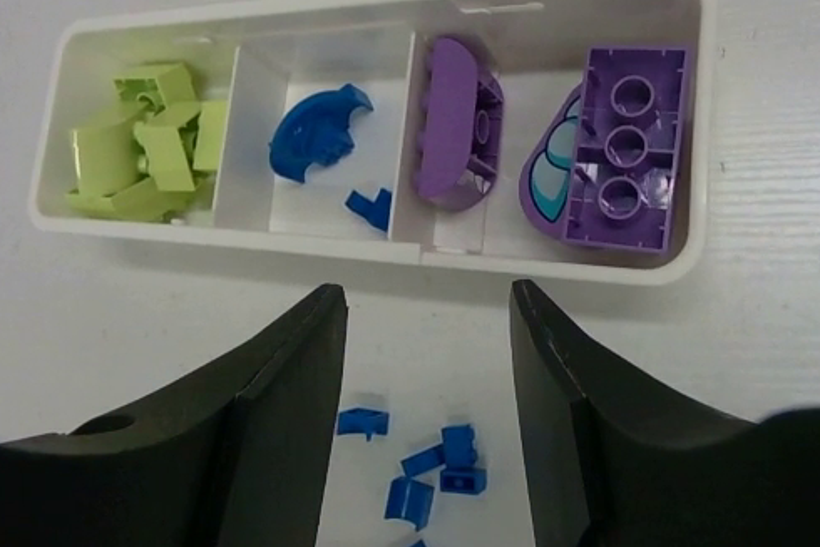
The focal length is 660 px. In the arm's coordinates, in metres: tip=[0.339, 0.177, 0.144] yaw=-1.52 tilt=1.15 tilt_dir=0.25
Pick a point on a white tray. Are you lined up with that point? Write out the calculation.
White tray: pixel (266, 54)
Where the gripper would land if it went straight down: (563, 324)
Gap right in the picture ~ -0.118 m
Gap up in the picture ~ 0.121 m
Picture right, in the arm's axes = (cos(yaw), sin(yaw)) = (cos(-1.52), sin(-1.52)) = (0.051, -0.999)
Picture up, in the arm's axes = (-sin(yaw), cos(yaw)) = (0.999, 0.051)
Move = gap right * picture right + gap up * picture up = -0.118 * (0.051, -0.999) + 0.121 * (0.999, 0.051) = (0.115, 0.124) m
Goal = tip + move = (0.339, 0.177) + (0.115, 0.124) = (0.454, 0.301) m
Length of the move = sqrt(0.115**2 + 0.124**2) = 0.169 m
Lined up (within 0.02 m)? 0.169 >= 0.02, so no
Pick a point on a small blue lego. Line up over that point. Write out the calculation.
Small blue lego: pixel (407, 494)
Where the gripper would land if it went straight down: (563, 324)
Gap right in the picture ~ -0.065 m
Gap up in the picture ~ -0.065 m
Picture right, in the arm's axes = (cos(yaw), sin(yaw)) = (cos(-1.52), sin(-1.52)) = (0.051, -0.999)
Picture up, in the arm's axes = (-sin(yaw), cos(yaw)) = (0.999, 0.051)
Move = gap right * picture right + gap up * picture up = -0.065 * (0.051, -0.999) + (-0.065) * (0.999, 0.051) = (-0.068, 0.062) m
Goal = tip + move = (0.339, 0.177) + (-0.068, 0.062) = (0.271, 0.239) m
Length of the move = sqrt((-0.068)**2 + 0.062**2) = 0.092 m
Already lined up (within 0.02 m)? 0.092 >= 0.02, so no
